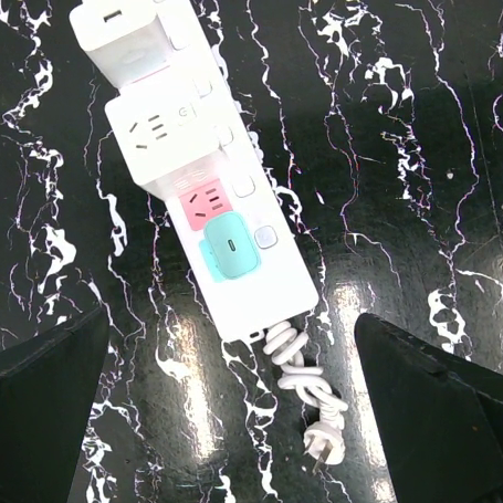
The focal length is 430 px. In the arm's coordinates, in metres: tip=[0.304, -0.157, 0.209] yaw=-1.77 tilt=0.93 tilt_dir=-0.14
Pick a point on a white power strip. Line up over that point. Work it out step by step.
White power strip: at (176, 122)
Going straight down, the gripper lands at: (252, 310)
Gap right in the image ≈ -0.046 m
Gap up in the image ≈ 0.116 m
Image right, in the arm's axes = (cos(yaw), sin(yaw)) = (cos(-1.77), sin(-1.77)) = (-0.198, -0.980)
Image up, in the arm's axes = (-sin(yaw), cos(yaw)) = (0.980, -0.198)
Move = gap right * image right + gap up * image up = -0.046 * (-0.198, -0.980) + 0.116 * (0.980, -0.198) = (0.123, 0.022) m
Target = tip + move = (0.304, -0.157) + (0.123, 0.022) = (0.427, -0.135) m
Distance to move = sqrt(0.123^2 + 0.022^2) = 0.125 m
Already lined up (within 0.02 m)? 0.125 >= 0.02, so no
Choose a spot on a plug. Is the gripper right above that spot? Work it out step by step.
Plug: at (122, 35)
Going straight down, the gripper lands at: (252, 310)
Gap right in the image ≈ -0.083 m
Gap up in the image ≈ 0.176 m
Image right, in the arm's axes = (cos(yaw), sin(yaw)) = (cos(-1.77), sin(-1.77)) = (-0.198, -0.980)
Image up, in the arm's axes = (-sin(yaw), cos(yaw)) = (0.980, -0.198)
Move = gap right * image right + gap up * image up = -0.083 * (-0.198, -0.980) + 0.176 * (0.980, -0.198) = (0.189, 0.046) m
Target = tip + move = (0.304, -0.157) + (0.189, 0.046) = (0.493, -0.111) m
Distance to move = sqrt(0.189^2 + 0.046^2) = 0.195 m
Lined up (within 0.02 m)? 0.195 >= 0.02, so no
